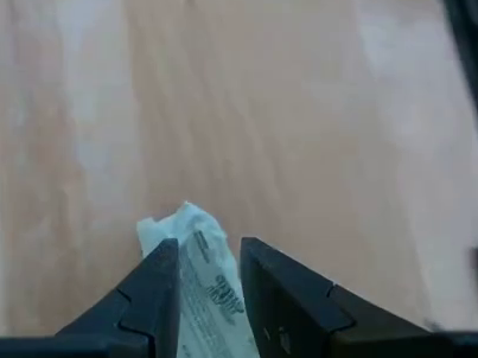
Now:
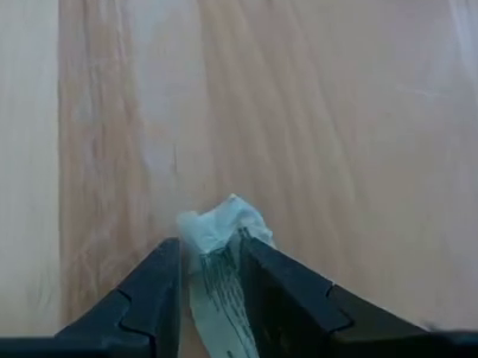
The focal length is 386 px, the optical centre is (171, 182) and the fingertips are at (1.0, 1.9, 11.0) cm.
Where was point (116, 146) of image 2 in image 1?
[51, 148]
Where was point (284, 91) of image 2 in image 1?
[206, 92]
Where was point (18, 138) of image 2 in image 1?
out of view
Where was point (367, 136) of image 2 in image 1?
[281, 131]
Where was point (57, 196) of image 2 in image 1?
out of view
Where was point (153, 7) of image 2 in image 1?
[81, 14]
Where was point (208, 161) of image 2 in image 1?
[138, 159]
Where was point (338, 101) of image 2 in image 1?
[255, 99]
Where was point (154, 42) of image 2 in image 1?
[83, 47]
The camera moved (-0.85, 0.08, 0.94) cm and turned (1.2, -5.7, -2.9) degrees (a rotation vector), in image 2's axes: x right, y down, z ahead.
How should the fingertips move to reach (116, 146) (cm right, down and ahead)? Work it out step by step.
In image 1: (51, 148)
Lens distortion: small
Without the rotation = (51, 148) rotated by (-1.2, 5.7, 2.9) degrees = (94, 152)
Disparity in x = 94 − 116 = -22 px
Pixels from centre = 94 − 171 = -77 px
Depth = (focal length × move right − pixels from centre × move ahead) / disparity = (386 × (-0.85) − (-77) × 0.94) / (-22) = (-328.1 − (-72.38)) / (-22) = -255.72 / (-22) = 11.6 cm
Right of the camera = (x − centre x) × depth / focal length = (116 − 171) × 11.6 / 386 = -1.7 cm
Down from the camera = (y − centre y) × depth / focal length = (146 − 182) × 11.6 / 386 = -1.1 cm
From the fingertips = (right, down, depth) − fingertips = (-1.7, -1.1, 11.6) − (1.0, 1.9, 11.0) = (-2.7, -3.0, 0.6) cm
Between the fingers? no
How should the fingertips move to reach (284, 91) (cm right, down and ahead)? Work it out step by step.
In image 1: (206, 92)
Lens distortion: small
Without the rotation = (206, 92) rotated by (-1.2, 5.7, 2.9) degrees = (249, 102)
Disparity in x = 249 − 284 = -35 px
Pixels from centre = 249 − 171 = 78 px
Depth = (focal length × move right − pixels from centre × move ahead) / disparity = (386 × (-0.85) − 78 × 0.94) / (-35) = (-328.1 − 73.32) / (-35) = -401.42 / (-35) = 11.5 cm
Right of the camera = (x − centre x) × depth / focal length = (284 − 171) × 11.5 / 386 = 3.4 cm
Down from the camera = (y − centre y) × depth / focal length = (91 − 182) × 11.5 / 386 = -2.7 cm
From the fingertips = (right, down, depth) − fingertips = (3.4, -2.7, 11.5) − (1.0, 1.9, 11.0) = (2.4, -4.6, 0.5) cm
Between the fingers? no
